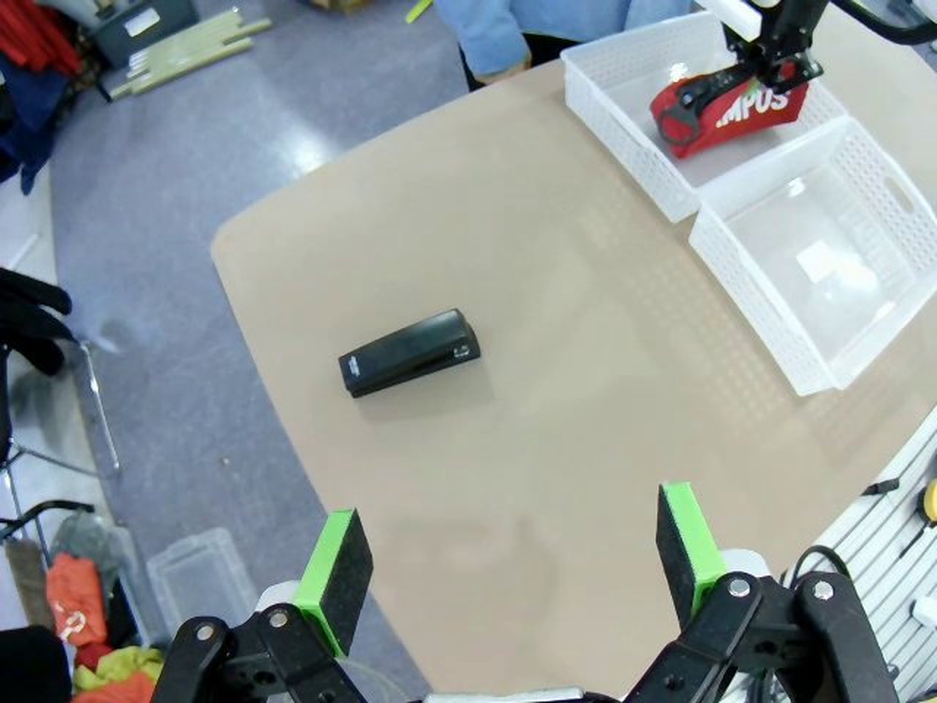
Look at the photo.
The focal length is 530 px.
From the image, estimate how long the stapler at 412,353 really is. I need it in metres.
0.115
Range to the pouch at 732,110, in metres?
0.472
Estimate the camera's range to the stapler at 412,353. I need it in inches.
16.9
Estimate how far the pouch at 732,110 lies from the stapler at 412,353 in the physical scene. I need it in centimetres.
41.7
